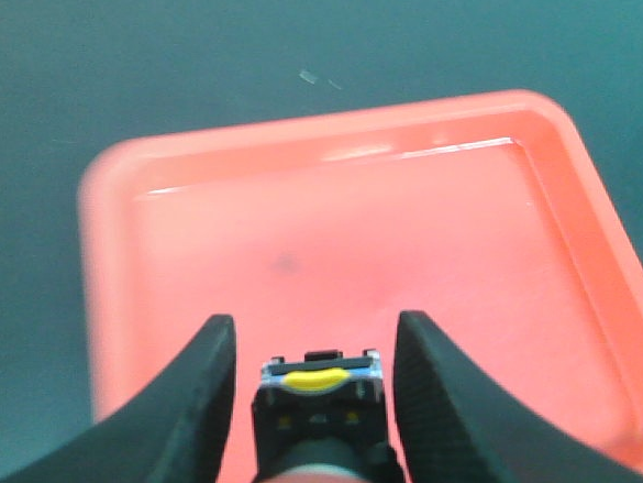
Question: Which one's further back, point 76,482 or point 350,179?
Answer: point 350,179

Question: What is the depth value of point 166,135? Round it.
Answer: 36 cm

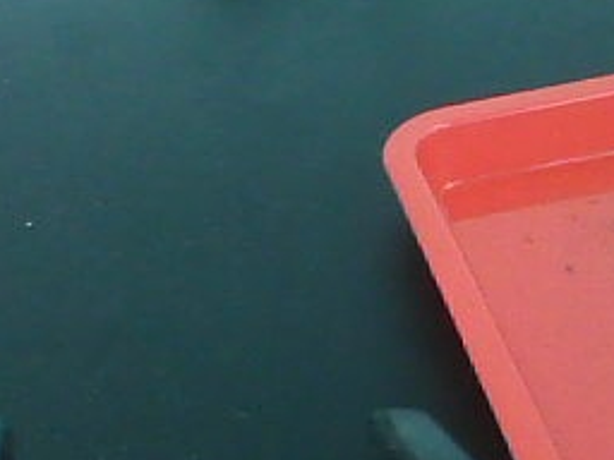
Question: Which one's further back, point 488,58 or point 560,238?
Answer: point 488,58

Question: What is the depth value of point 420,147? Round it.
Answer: 54 cm

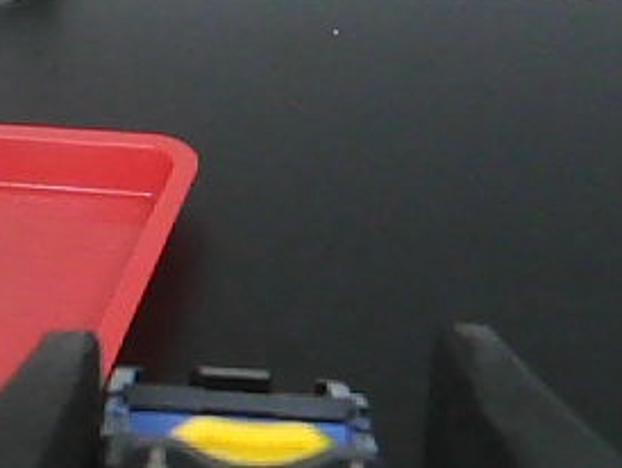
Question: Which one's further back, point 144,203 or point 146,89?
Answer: point 146,89

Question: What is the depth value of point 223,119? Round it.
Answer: 74 cm

